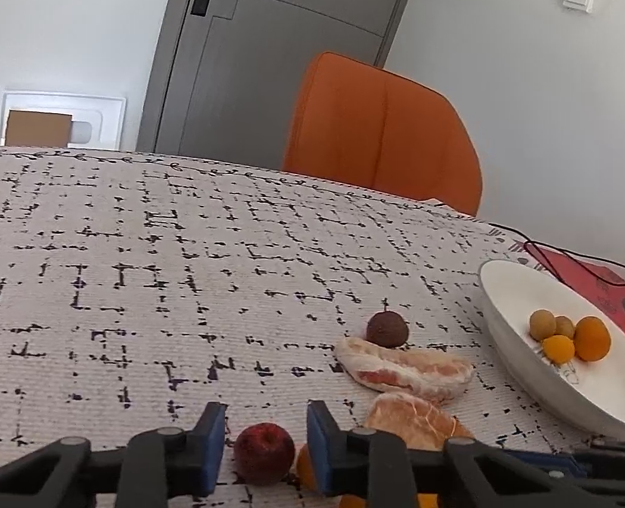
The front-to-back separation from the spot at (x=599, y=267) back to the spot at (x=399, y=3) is 0.83 meters.
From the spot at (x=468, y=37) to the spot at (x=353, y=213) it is 1.23 meters.
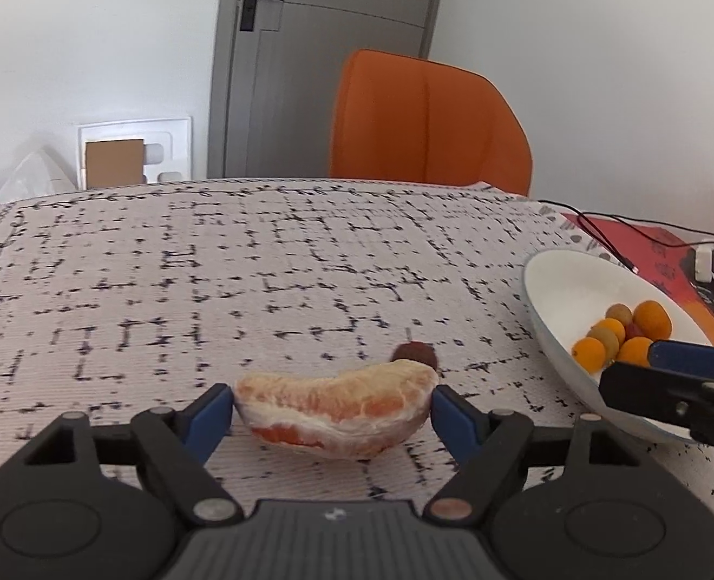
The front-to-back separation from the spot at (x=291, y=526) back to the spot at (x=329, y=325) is 0.18 meters.
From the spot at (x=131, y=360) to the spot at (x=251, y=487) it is 0.09 meters.
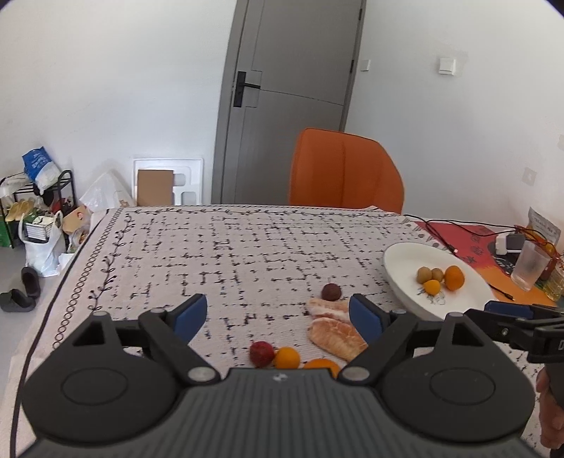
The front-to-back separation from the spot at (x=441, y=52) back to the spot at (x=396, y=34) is 0.25 meters.
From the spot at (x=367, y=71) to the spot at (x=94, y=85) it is 1.77 meters.
